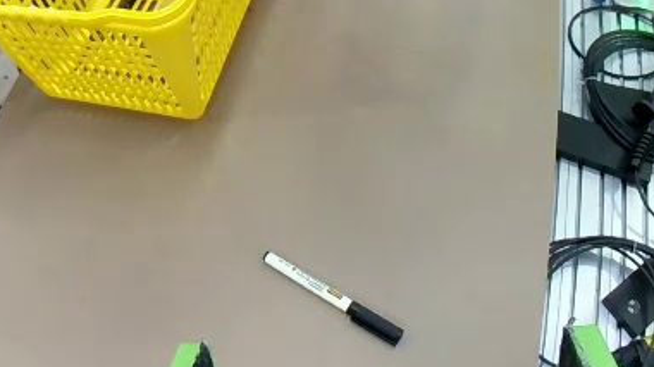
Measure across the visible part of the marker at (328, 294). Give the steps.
True size ≈ 13.7 cm
Edge pixels: (264, 256), (399, 338)
Size in the image = √((399 - 264)² + (338 - 256)²) = 158 px
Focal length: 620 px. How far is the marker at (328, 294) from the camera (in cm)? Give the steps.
Distance from the camera = focal length · true size / size in the image = 620 · 13.7 / 158 = 53.8 cm
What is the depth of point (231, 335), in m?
0.502
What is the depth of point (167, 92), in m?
0.549
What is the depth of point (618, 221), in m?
0.719
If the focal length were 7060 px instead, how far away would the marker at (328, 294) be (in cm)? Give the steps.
Distance from the camera = focal length · true size / size in the image = 7060 · 13.7 / 158 = 612.2 cm
